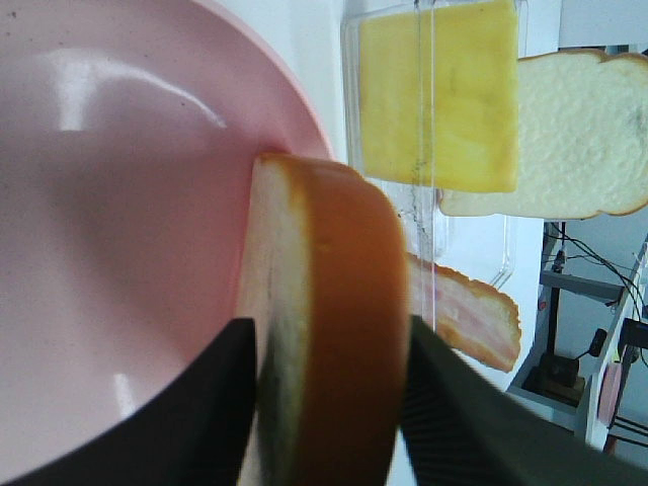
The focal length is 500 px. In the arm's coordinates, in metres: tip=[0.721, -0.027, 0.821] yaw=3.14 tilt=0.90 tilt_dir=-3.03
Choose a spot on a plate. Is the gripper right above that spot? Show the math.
Plate: at (140, 106)
Spot straight below the gripper: (125, 270)
Gap right in the picture ≈ 0.011 m
Gap up in the picture ≈ 0.054 m
Picture right, in the arm's axes = (cos(yaw), sin(yaw)) = (cos(3.14), sin(3.14)) = (-1.000, 0.002)
Picture up, in the arm's axes = (-sin(yaw), cos(yaw)) = (-0.002, -1.000)
Move = gap right * picture right + gap up * picture up = 0.011 * (-1.000, 0.002) + 0.054 * (-0.002, -1.000) = (-0.011, -0.054) m
Goal = tip + move = (0.721, -0.027) + (-0.011, -0.054) = (0.710, -0.081) m
Distance to move = sqrt((-0.011)^2 + (-0.054)^2) = 0.055 m
Lined up (within 0.02 m)? 0.055 >= 0.02, so no
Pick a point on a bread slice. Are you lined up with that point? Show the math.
Bread slice: at (583, 98)
Spot straight below the gripper: (125, 270)
Gap right in the picture ≈ 0.246 m
Gap up in the picture ≈ 0.056 m
Picture right, in the arm's axes = (cos(yaw), sin(yaw)) = (cos(3.14), sin(3.14)) = (-1.000, 0.002)
Picture up, in the arm's axes = (-sin(yaw), cos(yaw)) = (-0.002, -1.000)
Move = gap right * picture right + gap up * picture up = 0.246 * (-1.000, 0.002) + 0.056 * (-0.002, -1.000) = (-0.246, -0.056) m
Goal = tip + move = (0.721, -0.027) + (-0.246, -0.056) = (0.475, -0.083) m
Distance to move = sqrt((-0.246)^2 + (-0.056)^2) = 0.252 m
Lined up (within 0.02 m)? 0.252 >= 0.02, so no
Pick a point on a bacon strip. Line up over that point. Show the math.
Bacon strip: at (478, 318)
Spot straight below the gripper: (125, 270)
Gap right in the picture ≈ 0.140 m
Gap up in the picture ≈ -0.047 m
Picture right, in the arm's axes = (cos(yaw), sin(yaw)) = (cos(3.14), sin(3.14)) = (-1.000, 0.002)
Picture up, in the arm's axes = (-sin(yaw), cos(yaw)) = (-0.002, -1.000)
Move = gap right * picture right + gap up * picture up = 0.140 * (-1.000, 0.002) + (-0.047) * (-0.002, -1.000) = (-0.140, 0.047) m
Goal = tip + move = (0.721, -0.027) + (-0.140, 0.047) = (0.581, 0.020) m
Distance to move = sqrt((-0.140)^2 + 0.047^2) = 0.148 m
Already lined up (within 0.02 m)? 0.148 >= 0.02, so no
